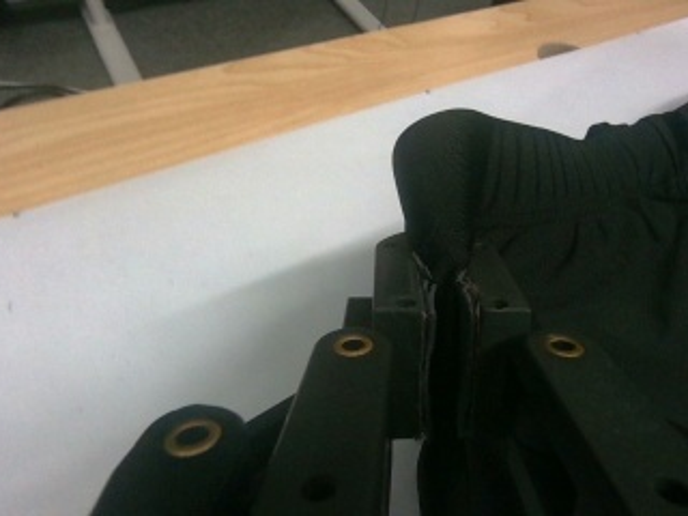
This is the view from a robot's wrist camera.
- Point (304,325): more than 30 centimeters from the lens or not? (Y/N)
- N
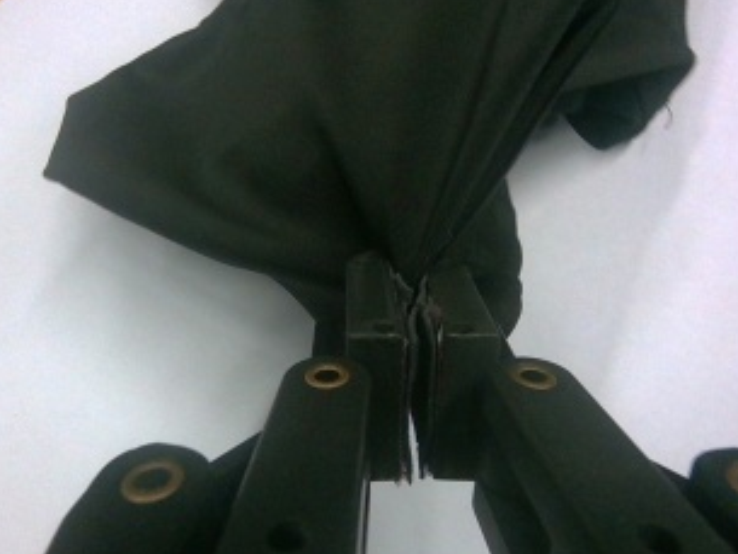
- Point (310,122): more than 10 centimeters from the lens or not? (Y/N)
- Y
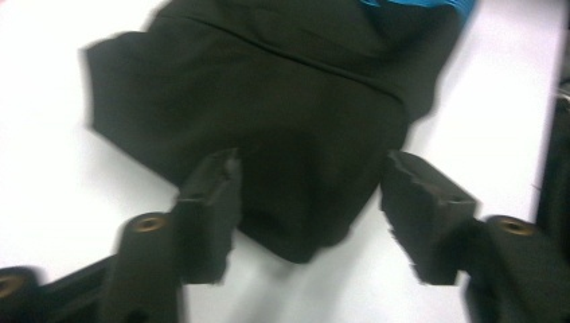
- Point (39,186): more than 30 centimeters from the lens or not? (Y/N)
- N
